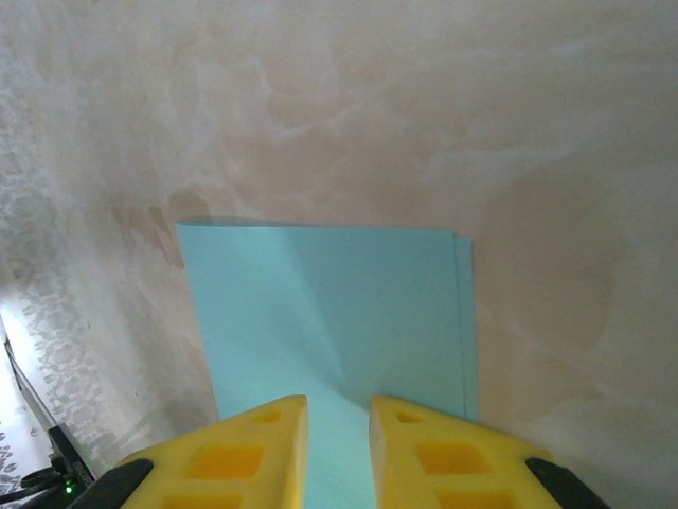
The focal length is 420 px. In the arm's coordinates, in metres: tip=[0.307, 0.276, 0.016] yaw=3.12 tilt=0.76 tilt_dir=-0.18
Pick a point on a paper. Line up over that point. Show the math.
Paper: at (340, 317)
Spot straight below the gripper: (356, 405)
Error right in the picture ≈ -0.004 m
Error up in the picture ≈ 0.021 m
Picture right, in the arm's axes = (cos(yaw), sin(yaw)) = (cos(3.12), sin(3.12)) = (-1.000, 0.022)
Picture up, in the arm's axes = (-sin(yaw), cos(yaw)) = (-0.022, -1.000)
Move = error right * picture right + error up * picture up = -0.004 * (-1.000, 0.022) + 0.021 * (-0.022, -1.000) = (0.004, -0.021) m
New position = tip + move = (0.307, 0.276) + (0.004, -0.021) = (0.311, 0.255) m
Distance to move = sqrt(0.004^2 + (-0.021)^2) = 0.021 m
Lined up already (within 0.02 m)? 0.021 >= 0.02, so no
